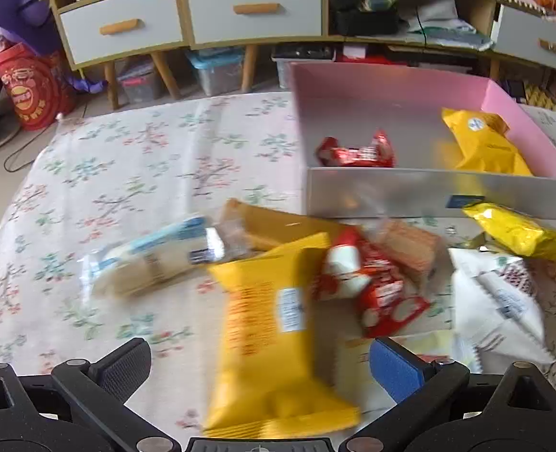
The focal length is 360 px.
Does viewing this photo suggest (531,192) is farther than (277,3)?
No

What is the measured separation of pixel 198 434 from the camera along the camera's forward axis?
0.538ft

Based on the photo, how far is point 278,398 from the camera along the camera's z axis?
0.148m

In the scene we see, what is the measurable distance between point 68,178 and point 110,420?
328 mm

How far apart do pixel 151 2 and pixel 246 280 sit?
3.141ft

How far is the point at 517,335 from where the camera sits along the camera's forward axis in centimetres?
15.2

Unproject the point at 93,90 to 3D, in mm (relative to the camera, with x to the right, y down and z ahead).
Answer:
(-593, -456, 1002)

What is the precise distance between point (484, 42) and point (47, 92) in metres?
1.443

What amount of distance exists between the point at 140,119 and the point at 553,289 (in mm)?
441

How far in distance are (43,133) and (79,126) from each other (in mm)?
890

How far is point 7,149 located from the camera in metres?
1.019

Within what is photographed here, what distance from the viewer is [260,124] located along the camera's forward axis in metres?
0.361

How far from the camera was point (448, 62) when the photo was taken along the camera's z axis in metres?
0.979

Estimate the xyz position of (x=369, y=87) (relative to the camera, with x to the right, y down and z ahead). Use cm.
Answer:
(10.4, -15.8, 37.7)

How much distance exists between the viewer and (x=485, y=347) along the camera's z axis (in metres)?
0.170

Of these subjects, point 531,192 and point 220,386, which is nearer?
point 220,386

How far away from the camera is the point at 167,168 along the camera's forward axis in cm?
31.8

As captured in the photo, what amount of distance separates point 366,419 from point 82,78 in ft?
4.084

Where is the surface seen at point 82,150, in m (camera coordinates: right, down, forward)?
(-0.216, -0.088, 0.354)

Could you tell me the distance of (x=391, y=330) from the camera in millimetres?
201

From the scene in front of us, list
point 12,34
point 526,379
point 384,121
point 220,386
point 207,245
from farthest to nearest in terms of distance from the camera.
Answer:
1. point 12,34
2. point 384,121
3. point 207,245
4. point 220,386
5. point 526,379

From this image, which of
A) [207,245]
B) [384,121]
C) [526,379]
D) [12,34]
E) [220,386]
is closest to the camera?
[526,379]
